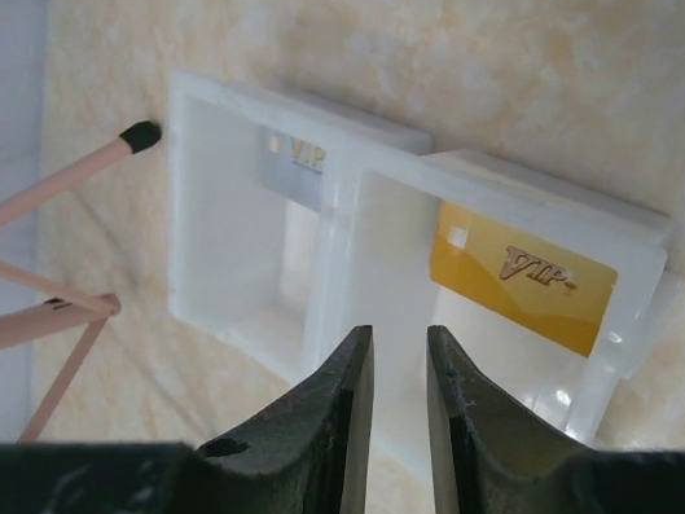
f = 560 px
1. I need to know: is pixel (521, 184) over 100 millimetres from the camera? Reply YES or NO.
YES
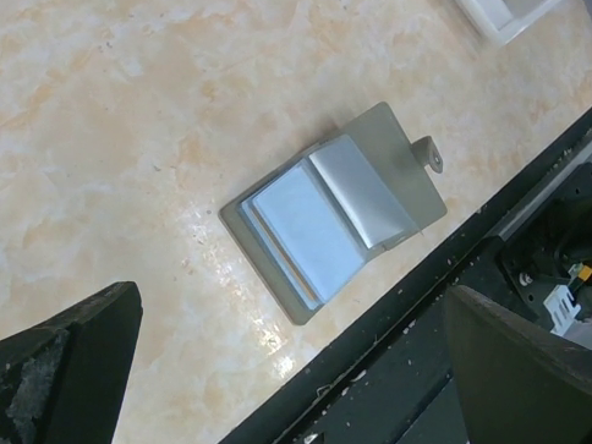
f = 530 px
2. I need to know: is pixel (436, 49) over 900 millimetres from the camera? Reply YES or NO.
NO
